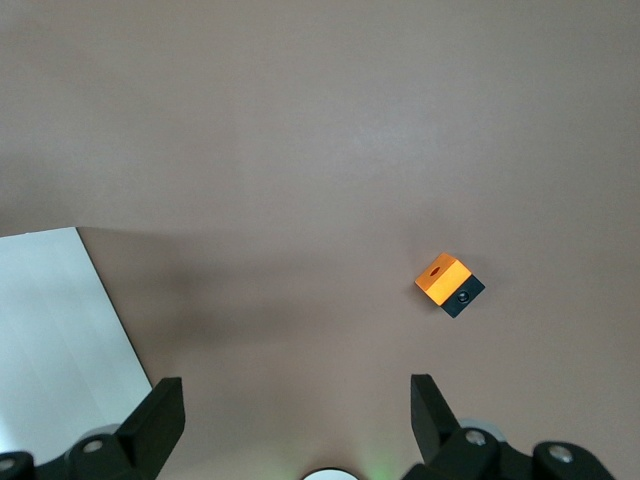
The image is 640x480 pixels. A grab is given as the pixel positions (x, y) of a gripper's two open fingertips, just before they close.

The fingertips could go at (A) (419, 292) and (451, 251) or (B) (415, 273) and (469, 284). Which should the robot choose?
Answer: A

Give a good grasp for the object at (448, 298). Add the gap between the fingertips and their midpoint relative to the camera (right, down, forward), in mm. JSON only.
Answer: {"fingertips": [[423, 297], [473, 270]], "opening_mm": 90, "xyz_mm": [203, 68, 624]}

